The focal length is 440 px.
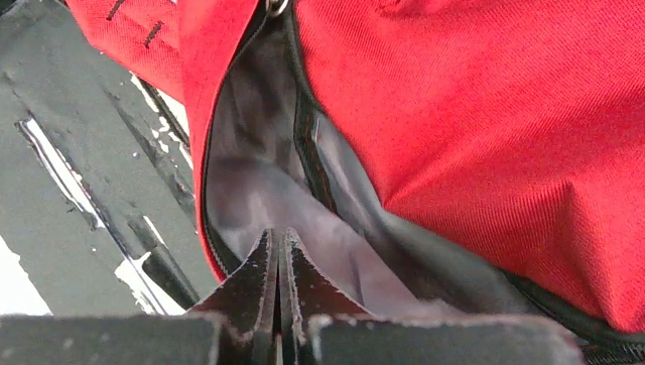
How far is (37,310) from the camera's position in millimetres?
228

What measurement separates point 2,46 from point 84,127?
63 millimetres

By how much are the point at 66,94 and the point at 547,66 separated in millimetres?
232

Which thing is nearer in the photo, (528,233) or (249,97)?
(528,233)

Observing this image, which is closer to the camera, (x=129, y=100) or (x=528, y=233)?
(x=528, y=233)

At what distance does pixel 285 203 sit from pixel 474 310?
10.6 cm

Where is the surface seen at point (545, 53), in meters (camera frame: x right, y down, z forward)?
(0.083, -0.048, 0.170)

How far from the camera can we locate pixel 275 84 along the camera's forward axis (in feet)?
0.724

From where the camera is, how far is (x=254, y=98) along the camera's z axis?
0.219m

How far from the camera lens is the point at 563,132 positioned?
6.86 inches

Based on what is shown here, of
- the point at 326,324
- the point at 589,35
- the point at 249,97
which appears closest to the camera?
the point at 326,324

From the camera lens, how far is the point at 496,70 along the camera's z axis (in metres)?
0.176

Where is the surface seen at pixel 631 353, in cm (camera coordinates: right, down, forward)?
(11.3, 6.3, 16.9)

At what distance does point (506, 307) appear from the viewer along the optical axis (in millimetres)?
208

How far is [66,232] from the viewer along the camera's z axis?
0.228 metres

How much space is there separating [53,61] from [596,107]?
0.846 ft

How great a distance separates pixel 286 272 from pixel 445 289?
14.3 centimetres

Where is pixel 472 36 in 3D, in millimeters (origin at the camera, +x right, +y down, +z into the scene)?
(58, -57, 175)

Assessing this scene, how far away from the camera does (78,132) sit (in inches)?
8.98

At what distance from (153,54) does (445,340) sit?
0.223 metres

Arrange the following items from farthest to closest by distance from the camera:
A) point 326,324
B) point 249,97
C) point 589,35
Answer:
1. point 249,97
2. point 589,35
3. point 326,324

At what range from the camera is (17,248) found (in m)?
0.227

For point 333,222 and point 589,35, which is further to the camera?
point 333,222
